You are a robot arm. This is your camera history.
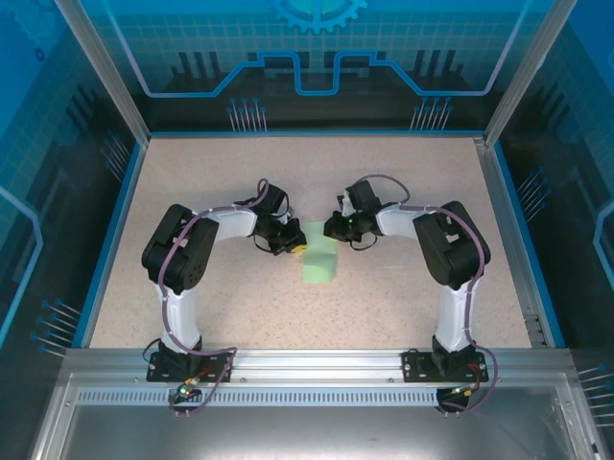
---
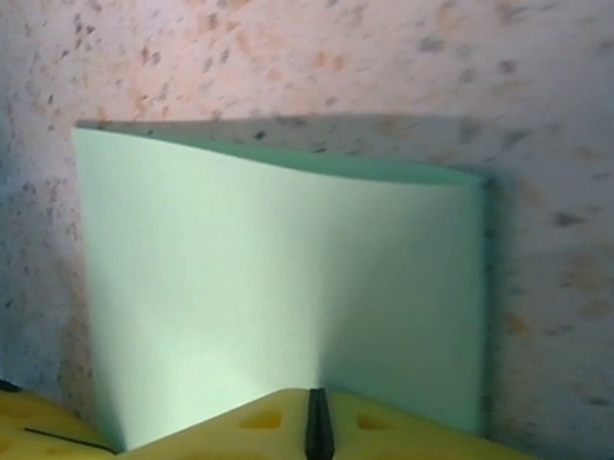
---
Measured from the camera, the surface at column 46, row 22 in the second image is 12.7 cm away.
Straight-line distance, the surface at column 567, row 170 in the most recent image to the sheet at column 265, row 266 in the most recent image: 4.8 cm.
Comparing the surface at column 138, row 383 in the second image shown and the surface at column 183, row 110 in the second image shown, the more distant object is the surface at column 138, row 383 in the second image shown.
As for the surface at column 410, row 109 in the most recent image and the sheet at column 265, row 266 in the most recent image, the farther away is the sheet at column 265, row 266 in the most recent image.
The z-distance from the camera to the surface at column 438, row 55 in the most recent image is 7.2 cm.
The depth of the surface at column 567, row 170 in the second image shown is 6.6 cm.
